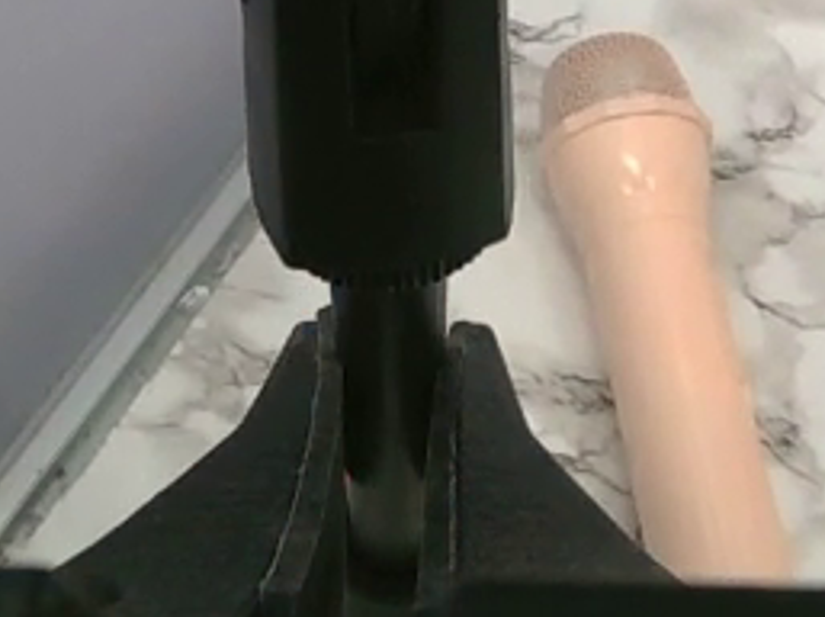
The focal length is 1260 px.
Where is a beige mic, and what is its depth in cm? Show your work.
Location: (624, 130)
Edges: (595, 326), (727, 301)
Size in the image = √((727 − 595)² + (326 − 301)²) = 134 px
Physical size ≈ 3.5 cm
Depth = focal length × physical size ÷ size in the image = 1260 × 3.5 ÷ 134 = 32.9 cm
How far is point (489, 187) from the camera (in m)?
0.100
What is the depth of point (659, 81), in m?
0.349
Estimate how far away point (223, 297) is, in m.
0.367
